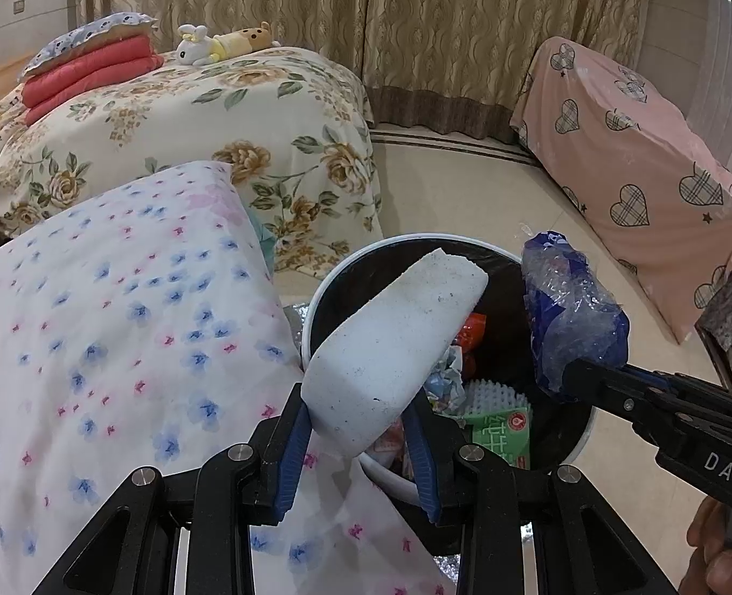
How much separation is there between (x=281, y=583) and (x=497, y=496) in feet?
0.296

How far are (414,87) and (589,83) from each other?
3.176 feet

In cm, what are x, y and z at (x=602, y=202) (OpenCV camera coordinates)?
(103.9, -42.0, 114.4)

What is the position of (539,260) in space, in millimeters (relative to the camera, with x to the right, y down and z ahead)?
(95, -21, 164)

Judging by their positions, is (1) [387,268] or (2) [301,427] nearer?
(2) [301,427]

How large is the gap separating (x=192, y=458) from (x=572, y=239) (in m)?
1.460

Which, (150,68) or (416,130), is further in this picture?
(416,130)

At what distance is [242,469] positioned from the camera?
0.069m

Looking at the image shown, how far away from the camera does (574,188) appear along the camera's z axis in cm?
131.0

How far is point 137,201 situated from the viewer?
0.795 ft

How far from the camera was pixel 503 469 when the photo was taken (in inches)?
2.73

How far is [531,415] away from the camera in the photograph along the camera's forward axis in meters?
0.235

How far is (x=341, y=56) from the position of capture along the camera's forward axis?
1464 mm

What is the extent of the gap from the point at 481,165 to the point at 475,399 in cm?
158.1

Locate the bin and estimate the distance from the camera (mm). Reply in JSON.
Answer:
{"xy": [317, 303], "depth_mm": 205}

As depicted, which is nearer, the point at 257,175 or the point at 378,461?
the point at 378,461

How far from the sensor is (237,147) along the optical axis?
26.93 inches

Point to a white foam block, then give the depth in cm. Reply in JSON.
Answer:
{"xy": [398, 352], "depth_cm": 8.9}

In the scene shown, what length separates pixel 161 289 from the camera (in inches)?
6.88
